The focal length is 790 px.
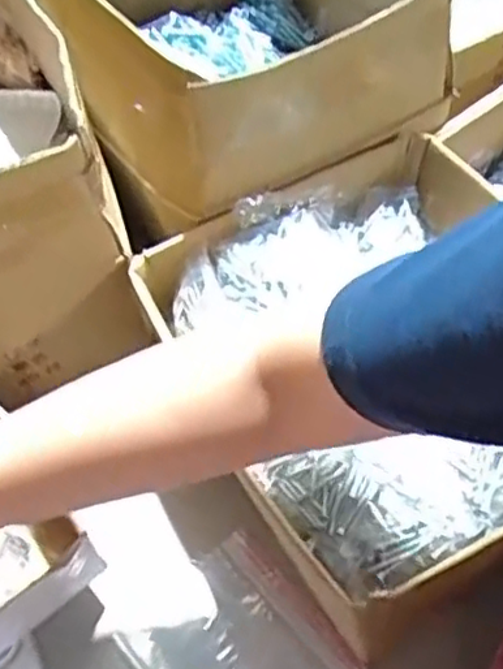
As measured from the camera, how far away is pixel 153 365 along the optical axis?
415 millimetres

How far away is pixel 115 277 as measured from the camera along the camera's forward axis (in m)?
0.591

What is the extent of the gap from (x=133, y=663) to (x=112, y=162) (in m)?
0.384

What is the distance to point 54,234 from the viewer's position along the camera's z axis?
535mm

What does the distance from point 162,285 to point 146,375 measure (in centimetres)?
20.5

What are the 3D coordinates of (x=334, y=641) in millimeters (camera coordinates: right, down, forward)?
(56, 205, 537)

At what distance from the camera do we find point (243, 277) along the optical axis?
0.577 meters

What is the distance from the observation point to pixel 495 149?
0.781m

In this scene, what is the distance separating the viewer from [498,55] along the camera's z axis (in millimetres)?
744

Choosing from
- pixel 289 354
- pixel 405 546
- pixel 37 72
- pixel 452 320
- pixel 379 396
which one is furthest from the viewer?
pixel 37 72

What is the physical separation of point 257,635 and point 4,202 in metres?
0.334

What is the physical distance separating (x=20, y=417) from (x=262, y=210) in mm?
268

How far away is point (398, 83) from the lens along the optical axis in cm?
65.1

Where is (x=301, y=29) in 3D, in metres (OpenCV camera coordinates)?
(0.053, -0.321, 0.821)

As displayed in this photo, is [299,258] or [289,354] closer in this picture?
[289,354]

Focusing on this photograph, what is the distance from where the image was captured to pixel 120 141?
0.649 meters

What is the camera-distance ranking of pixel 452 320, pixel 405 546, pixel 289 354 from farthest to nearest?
pixel 405 546 → pixel 289 354 → pixel 452 320

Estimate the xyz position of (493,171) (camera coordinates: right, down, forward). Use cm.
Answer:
(23.2, -15.7, 74.8)

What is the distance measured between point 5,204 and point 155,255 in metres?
0.125

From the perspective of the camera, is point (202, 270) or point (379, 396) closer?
point (379, 396)

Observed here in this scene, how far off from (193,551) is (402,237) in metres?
0.291

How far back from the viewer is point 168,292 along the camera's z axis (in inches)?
23.98

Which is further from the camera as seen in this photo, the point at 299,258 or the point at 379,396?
the point at 299,258
